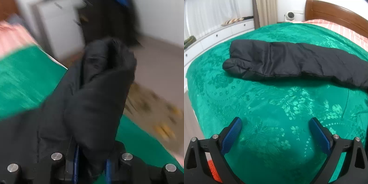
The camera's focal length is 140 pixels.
How far does the camera sit from the patterned rug at column 161, row 115?
[A] 44 centimetres
[B] 74 centimetres
[C] 26 centimetres
[D] 124 centimetres
[D] 124 centimetres

hey which is further back, the spot at column 1, row 53 or the spot at column 69, row 15
[A] the spot at column 1, row 53
[B] the spot at column 69, row 15
[B] the spot at column 69, row 15

What's the length of the vector from the patterned rug at column 161, row 115 to the spot at column 69, row 15?
[A] 48 centimetres
[B] 170 centimetres
[C] 91 centimetres
[B] 170 centimetres

Estimate how far from the lens the spot at column 148, row 71 is.
[A] 366 centimetres
[B] 171 centimetres
[B] 171 centimetres

Is the spot at column 74, row 36 set back farther from the camera than the spot at column 182, row 112?
[A] No
[B] Yes
[B] Yes

does the spot at column 169, row 131 sit closer to the lens than the spot at column 154, row 55 does
[A] Yes
[B] No
[A] Yes

